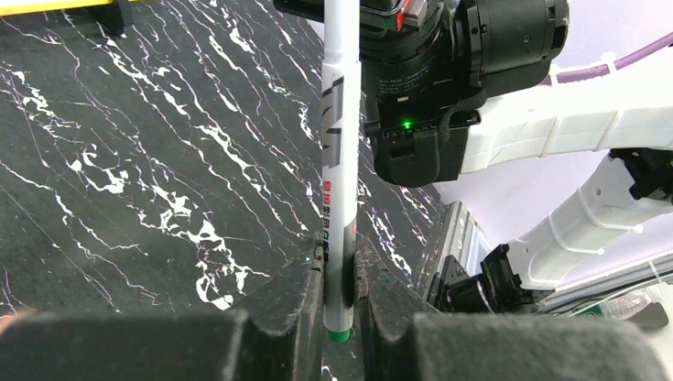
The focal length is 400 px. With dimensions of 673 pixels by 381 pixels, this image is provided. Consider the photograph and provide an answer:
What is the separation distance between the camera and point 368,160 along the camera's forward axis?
64.4 centimetres

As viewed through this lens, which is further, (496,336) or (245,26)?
(245,26)

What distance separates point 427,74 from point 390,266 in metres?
0.350

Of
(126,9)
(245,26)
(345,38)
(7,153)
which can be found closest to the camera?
(345,38)

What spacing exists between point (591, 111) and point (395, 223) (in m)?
0.366

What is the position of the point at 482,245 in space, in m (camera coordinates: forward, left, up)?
(0.812, -0.302, -0.115)

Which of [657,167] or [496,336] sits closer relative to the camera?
[496,336]

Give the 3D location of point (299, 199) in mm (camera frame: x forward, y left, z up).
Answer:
(472, 43, -10)

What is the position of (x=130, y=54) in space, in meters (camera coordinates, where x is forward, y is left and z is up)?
(0.391, 0.202, 0.133)

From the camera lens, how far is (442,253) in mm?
674

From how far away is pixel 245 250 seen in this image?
37.7 centimetres

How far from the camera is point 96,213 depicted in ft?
0.961

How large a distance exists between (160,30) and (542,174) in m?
0.680

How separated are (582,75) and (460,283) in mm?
387

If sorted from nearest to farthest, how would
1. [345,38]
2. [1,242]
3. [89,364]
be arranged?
[89,364]
[345,38]
[1,242]

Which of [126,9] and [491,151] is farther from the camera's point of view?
[126,9]

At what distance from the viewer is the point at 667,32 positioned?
1.914ft

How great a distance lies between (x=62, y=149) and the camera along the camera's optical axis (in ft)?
0.978

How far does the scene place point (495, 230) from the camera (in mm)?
835

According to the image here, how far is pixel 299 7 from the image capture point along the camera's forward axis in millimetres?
157

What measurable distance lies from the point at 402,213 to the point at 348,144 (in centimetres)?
54.4

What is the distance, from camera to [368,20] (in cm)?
14.3

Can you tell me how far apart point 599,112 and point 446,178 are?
0.113 meters
